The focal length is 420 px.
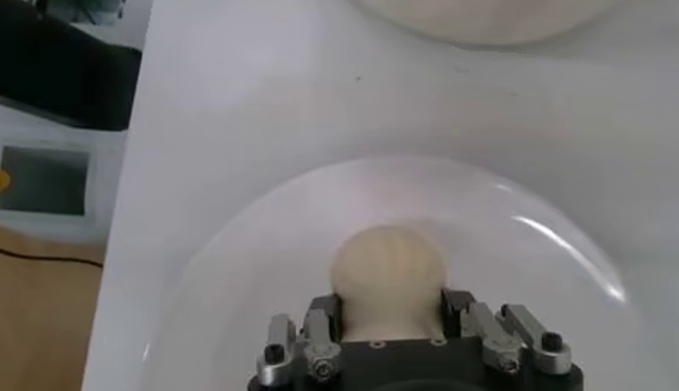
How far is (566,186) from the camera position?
0.955 ft

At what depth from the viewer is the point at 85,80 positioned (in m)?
0.781

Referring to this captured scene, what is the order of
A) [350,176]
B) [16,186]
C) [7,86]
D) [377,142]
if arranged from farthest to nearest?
[16,186] → [7,86] → [377,142] → [350,176]

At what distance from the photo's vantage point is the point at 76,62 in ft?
2.517

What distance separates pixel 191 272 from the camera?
26.4cm

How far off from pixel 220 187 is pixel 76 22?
877mm

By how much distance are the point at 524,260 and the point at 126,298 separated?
10.33 inches

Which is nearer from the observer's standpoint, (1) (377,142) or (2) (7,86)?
(1) (377,142)

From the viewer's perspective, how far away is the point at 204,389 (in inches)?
10.29

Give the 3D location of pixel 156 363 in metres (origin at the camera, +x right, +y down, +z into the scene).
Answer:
(-0.109, 0.100, 0.257)

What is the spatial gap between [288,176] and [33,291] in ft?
3.410

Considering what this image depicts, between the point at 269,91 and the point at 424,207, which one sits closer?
the point at 424,207

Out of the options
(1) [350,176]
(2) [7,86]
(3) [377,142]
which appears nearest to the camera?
(1) [350,176]

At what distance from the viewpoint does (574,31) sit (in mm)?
312

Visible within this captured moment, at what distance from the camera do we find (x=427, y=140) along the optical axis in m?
0.300

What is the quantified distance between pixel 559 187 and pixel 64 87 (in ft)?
2.626

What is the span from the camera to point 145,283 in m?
0.285

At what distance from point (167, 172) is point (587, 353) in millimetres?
305

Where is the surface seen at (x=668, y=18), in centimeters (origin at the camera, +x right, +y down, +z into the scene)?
(25.7, -13.8, 31.1)

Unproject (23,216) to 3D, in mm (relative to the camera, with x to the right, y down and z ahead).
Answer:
(-596, 39, 838)

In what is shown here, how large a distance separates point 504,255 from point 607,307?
0.073m

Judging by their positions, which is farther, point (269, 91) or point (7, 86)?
point (7, 86)

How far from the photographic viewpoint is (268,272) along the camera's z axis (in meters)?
0.270
